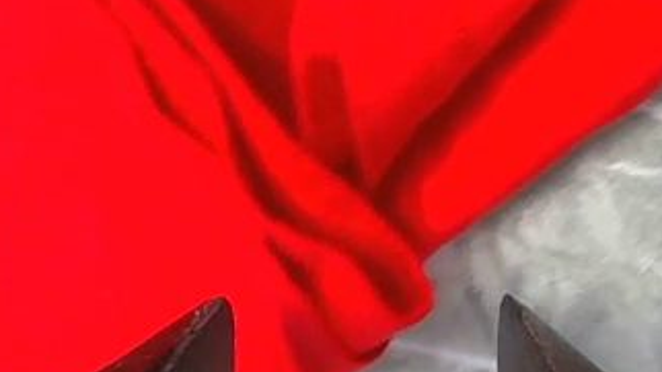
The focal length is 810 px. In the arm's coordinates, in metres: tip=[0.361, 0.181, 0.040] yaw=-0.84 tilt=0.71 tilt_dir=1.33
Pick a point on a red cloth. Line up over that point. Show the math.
Red cloth: pixel (225, 13)
Where the gripper would land: (377, 307)
Error right in the picture: about -0.035 m
Error up in the picture: about 0.053 m
Picture right, in the arm's axes = (cos(yaw), sin(yaw)) = (cos(-0.84), sin(-0.84)) = (0.667, -0.745)
Picture up, in the arm's axes = (-sin(yaw), cos(yaw)) = (0.745, 0.667)
Move = error right * picture right + error up * picture up = -0.035 * (0.667, -0.745) + 0.053 * (0.745, 0.667) = (0.016, 0.061) m
New position = tip + move = (0.361, 0.181) + (0.016, 0.061) = (0.377, 0.242) m
Length of the move = sqrt(0.016^2 + 0.061^2) = 0.063 m
Lined up to begin with (within 0.02 m)? 0.063 >= 0.02, so no
